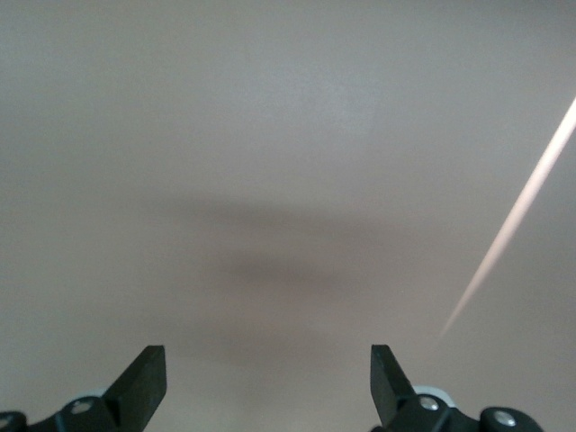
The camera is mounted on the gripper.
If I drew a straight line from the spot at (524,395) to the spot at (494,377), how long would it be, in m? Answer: 0.063 m
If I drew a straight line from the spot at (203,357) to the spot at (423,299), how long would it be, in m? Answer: 0.376 m
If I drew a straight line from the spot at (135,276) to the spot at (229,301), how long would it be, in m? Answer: 0.156 m
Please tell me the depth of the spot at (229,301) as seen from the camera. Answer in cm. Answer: 56.5 cm
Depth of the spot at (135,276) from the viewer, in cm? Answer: 56.0 cm
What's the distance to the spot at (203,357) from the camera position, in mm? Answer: 587 mm
